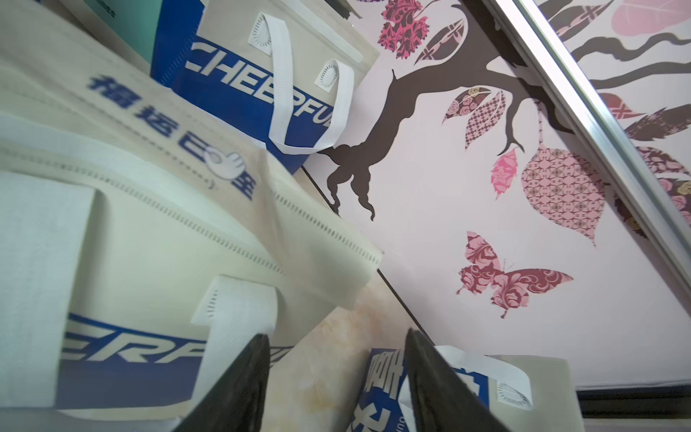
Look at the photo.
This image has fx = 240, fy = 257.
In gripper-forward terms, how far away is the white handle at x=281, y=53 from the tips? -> 8.6 in from the fingertips.
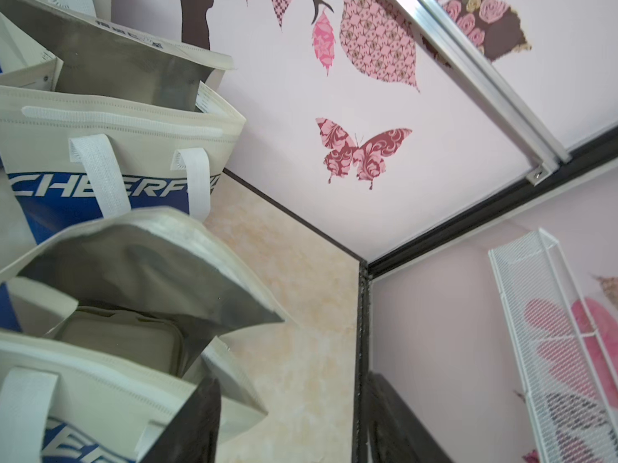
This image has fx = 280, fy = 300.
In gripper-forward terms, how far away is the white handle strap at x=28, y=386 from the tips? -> 2.0 in from the fingertips.
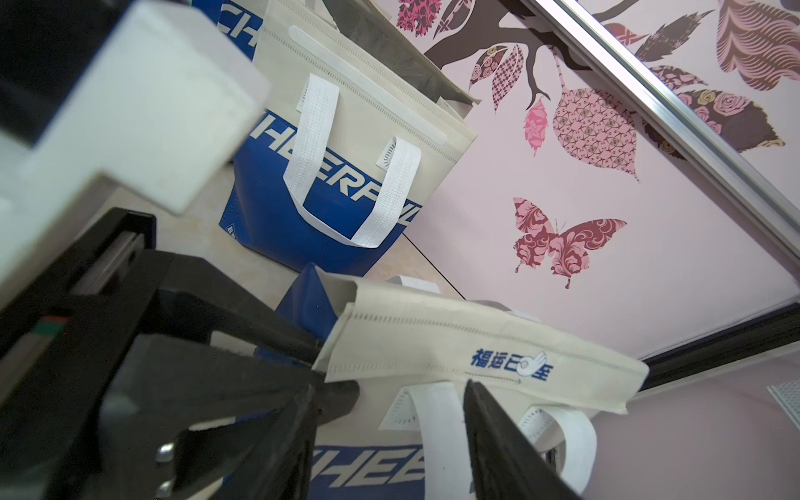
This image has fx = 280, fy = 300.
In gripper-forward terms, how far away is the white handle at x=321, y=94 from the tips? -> 7.7 in from the fingertips.
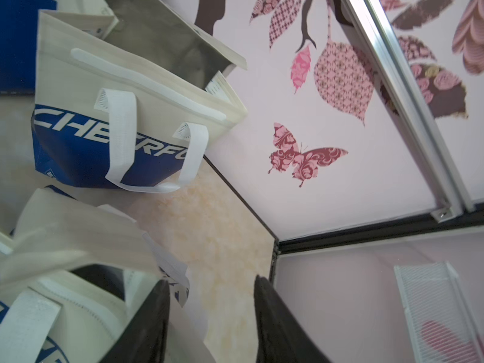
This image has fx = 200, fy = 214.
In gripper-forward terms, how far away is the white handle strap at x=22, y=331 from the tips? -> 0.6 in from the fingertips.
